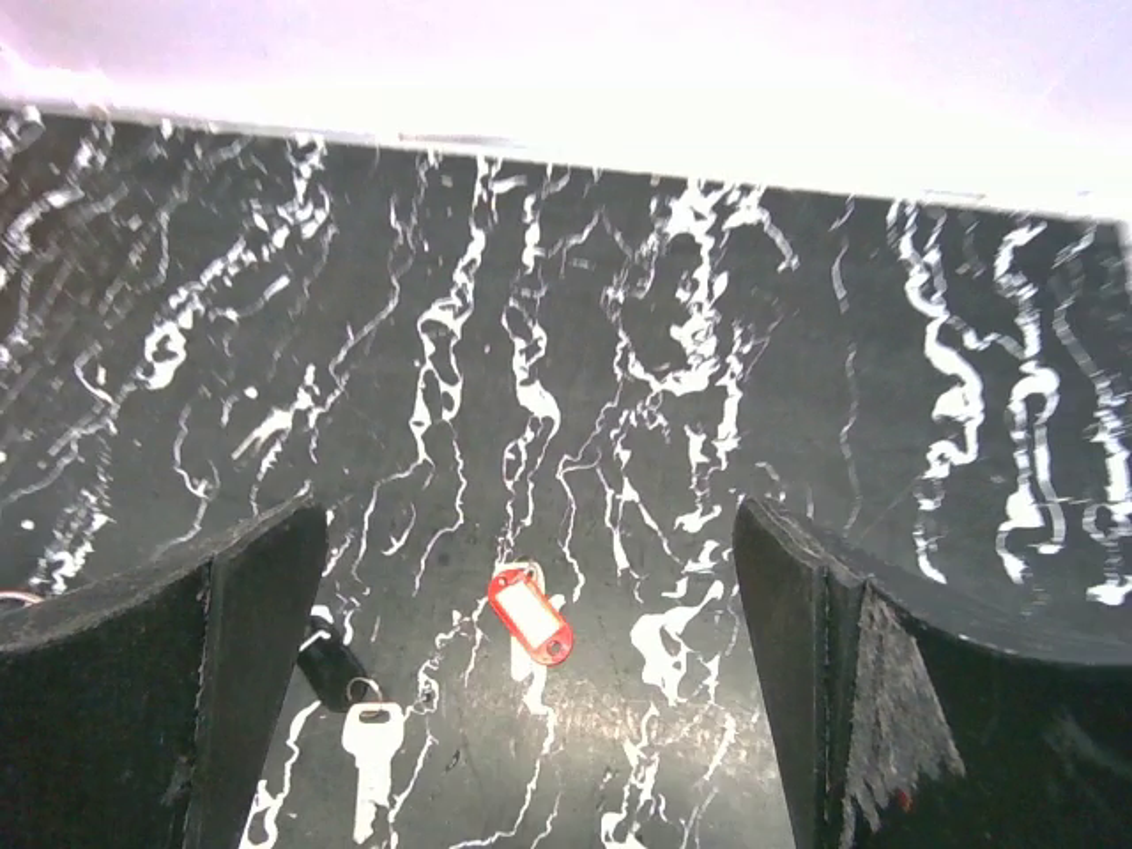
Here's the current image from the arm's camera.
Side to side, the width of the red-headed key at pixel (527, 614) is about 2.1 cm.
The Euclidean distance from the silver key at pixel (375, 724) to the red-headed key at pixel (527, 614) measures 8.1 cm.
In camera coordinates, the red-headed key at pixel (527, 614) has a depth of 31.7 cm.
